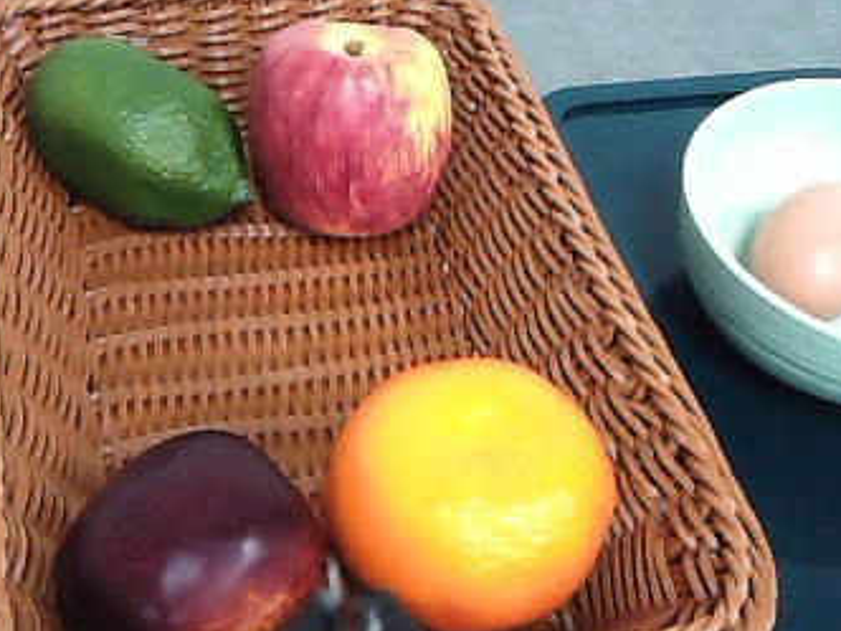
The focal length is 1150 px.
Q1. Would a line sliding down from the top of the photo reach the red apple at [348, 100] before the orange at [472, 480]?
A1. Yes

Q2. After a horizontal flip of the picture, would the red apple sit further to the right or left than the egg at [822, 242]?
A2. Right

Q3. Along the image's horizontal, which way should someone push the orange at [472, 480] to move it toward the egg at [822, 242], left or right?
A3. Right

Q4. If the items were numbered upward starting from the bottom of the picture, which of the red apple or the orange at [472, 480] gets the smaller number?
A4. The orange

